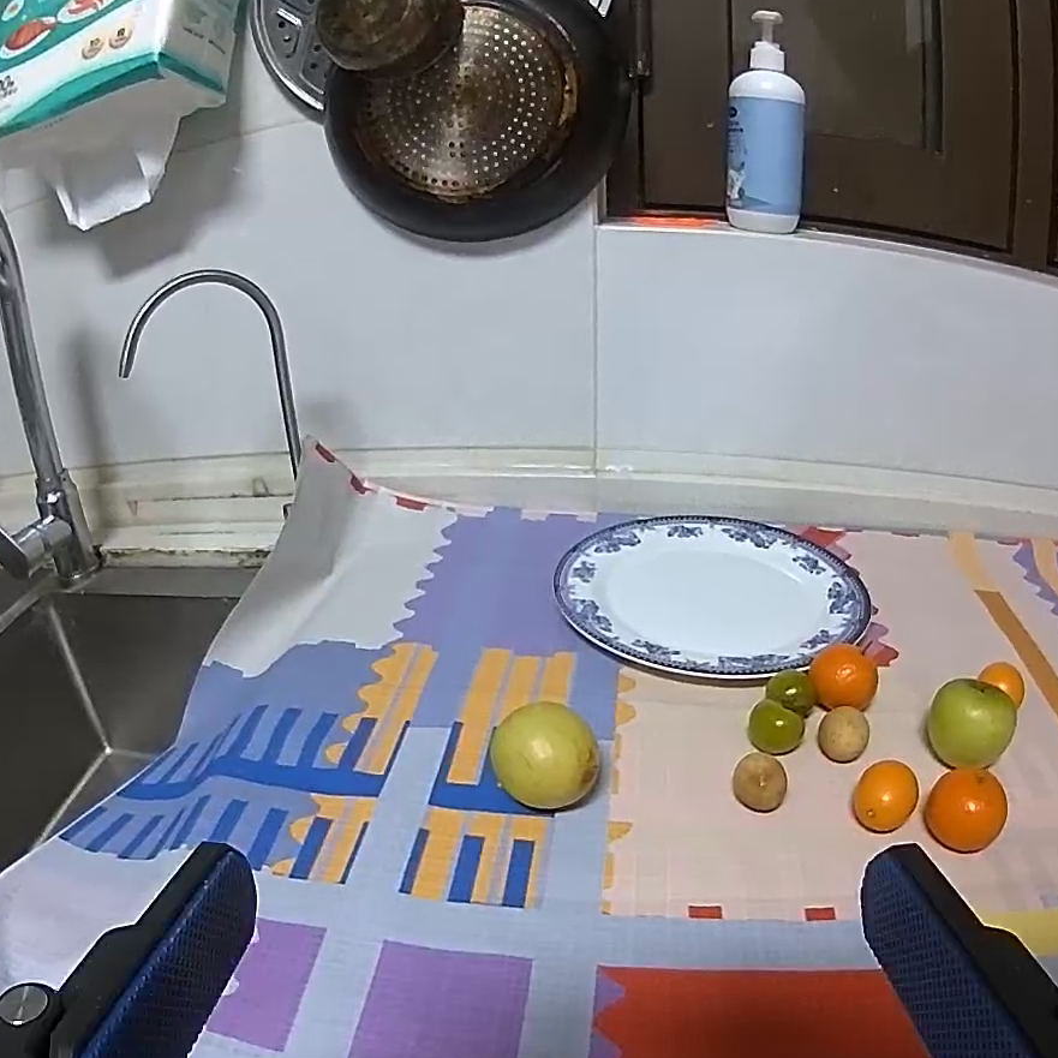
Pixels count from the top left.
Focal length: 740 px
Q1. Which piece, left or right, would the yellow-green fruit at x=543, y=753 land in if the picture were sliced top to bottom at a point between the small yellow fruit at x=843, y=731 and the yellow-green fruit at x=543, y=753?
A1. Left.

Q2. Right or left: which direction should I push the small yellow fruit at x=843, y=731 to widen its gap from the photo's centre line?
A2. Right.

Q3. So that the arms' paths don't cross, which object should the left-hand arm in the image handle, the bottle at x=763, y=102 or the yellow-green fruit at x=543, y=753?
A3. The yellow-green fruit.

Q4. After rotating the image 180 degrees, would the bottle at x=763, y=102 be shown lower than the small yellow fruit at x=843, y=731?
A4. Yes.

